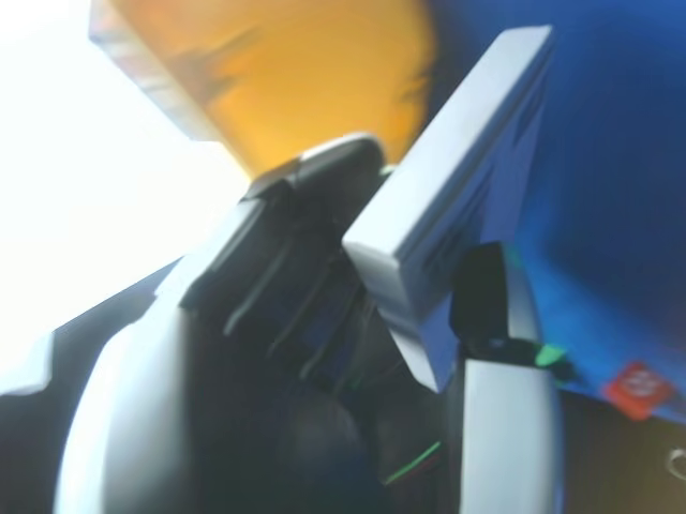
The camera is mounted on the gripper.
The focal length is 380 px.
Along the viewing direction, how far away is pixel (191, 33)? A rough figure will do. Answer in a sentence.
It's 16cm away.
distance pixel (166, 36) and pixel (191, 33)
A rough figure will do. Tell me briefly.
Close to 1cm.
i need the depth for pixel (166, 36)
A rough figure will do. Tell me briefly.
About 16cm from the camera.
